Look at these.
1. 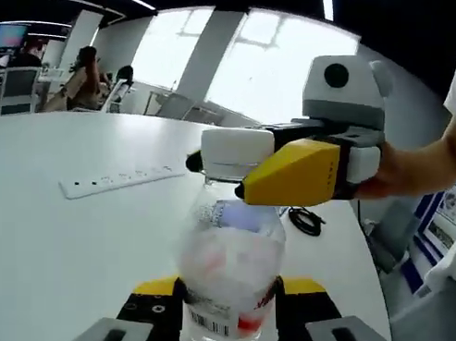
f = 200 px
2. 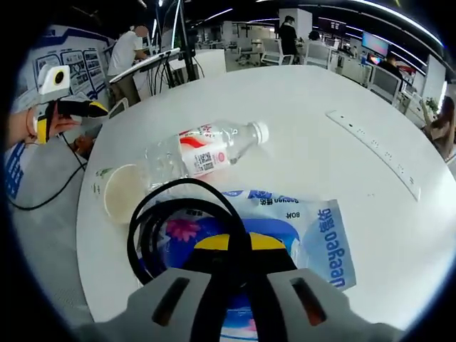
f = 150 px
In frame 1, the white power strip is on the left.
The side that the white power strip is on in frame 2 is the right.
